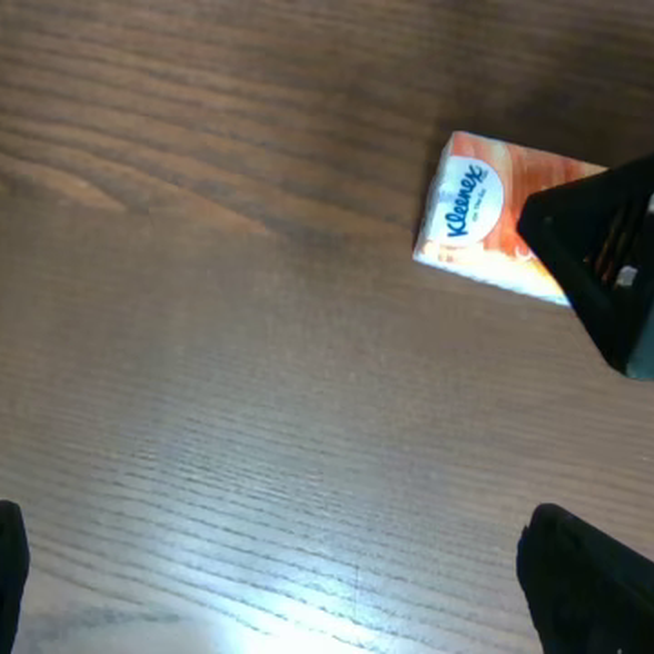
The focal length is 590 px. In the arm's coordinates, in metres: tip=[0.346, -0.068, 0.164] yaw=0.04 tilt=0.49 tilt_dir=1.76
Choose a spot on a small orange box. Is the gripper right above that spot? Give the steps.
Small orange box: at (493, 171)
Going straight down, the gripper lands at: (297, 412)
Offset right in the image: about 0.078 m
Offset up in the image: about 0.100 m
Image right, in the arm's axes = (cos(yaw), sin(yaw)) = (cos(0.04), sin(0.04)) = (0.999, 0.040)
Image up, in the arm's axes = (-sin(yaw), cos(yaw)) = (-0.040, 0.999)
Move = offset right * image right + offset up * image up = 0.078 * (0.999, 0.040) + 0.100 * (-0.040, 0.999) = (0.074, 0.103) m
Goal = tip + move = (0.346, -0.068) + (0.074, 0.103) = (0.420, 0.035) m
Length of the move = sqrt(0.074^2 + 0.103^2) = 0.127 m
Lined up (within 0.02 m)? 0.127 >= 0.02, so no
